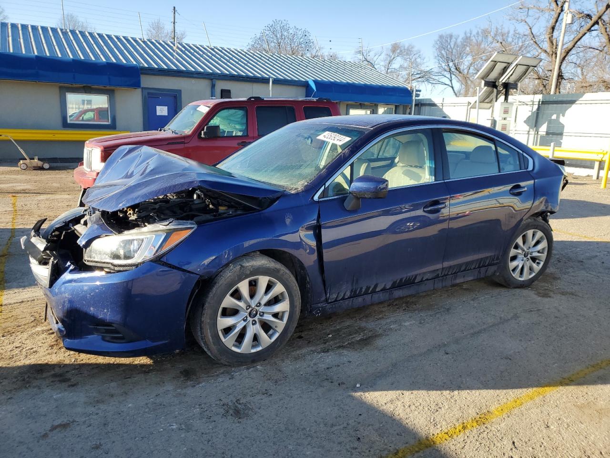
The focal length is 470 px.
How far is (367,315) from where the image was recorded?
4266 mm

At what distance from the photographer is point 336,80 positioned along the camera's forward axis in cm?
2225

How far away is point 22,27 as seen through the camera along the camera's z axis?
1800 centimetres

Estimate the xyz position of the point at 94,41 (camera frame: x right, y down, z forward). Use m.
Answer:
(-8.41, -7.47, 18.91)

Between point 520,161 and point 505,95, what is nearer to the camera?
point 520,161

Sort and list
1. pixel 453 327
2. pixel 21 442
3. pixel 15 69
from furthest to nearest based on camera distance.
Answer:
pixel 15 69
pixel 453 327
pixel 21 442

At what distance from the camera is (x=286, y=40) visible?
161 ft

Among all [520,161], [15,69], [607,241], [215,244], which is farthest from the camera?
[15,69]

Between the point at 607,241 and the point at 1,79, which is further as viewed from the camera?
the point at 1,79

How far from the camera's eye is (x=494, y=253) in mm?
4551

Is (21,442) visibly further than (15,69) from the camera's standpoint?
No

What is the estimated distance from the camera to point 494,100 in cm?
1772

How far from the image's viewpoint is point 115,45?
62.8ft

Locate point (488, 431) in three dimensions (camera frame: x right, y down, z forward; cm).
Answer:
(105, 116, 271)

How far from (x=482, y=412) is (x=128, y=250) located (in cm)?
241

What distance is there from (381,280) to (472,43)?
2091 inches

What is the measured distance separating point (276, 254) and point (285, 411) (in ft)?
3.59

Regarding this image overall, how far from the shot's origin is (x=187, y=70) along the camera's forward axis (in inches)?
716

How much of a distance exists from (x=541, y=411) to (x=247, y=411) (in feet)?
5.90

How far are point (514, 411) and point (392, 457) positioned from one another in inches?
36.9

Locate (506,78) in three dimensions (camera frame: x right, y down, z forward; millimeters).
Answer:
(7174, -5357, 16859)

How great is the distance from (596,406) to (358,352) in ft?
5.10

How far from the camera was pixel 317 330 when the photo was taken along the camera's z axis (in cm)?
392
